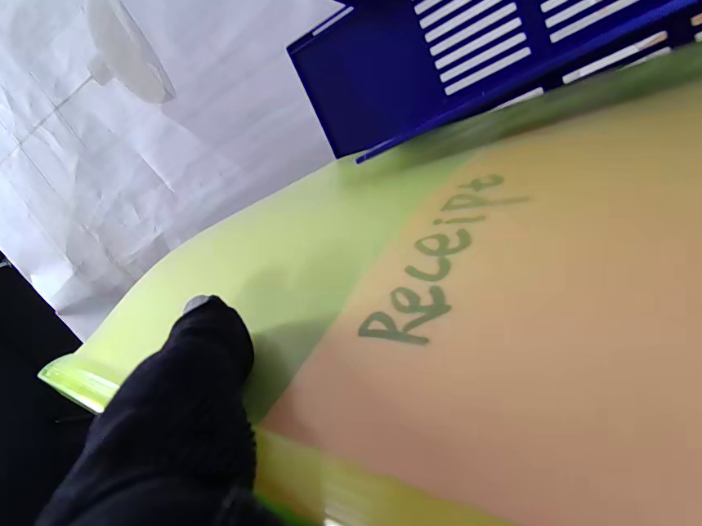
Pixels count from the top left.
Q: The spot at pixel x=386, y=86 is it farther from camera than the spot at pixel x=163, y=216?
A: No.
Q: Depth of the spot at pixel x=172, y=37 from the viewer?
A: 508 millimetres.
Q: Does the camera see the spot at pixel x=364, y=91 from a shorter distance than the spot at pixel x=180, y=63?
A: Yes.
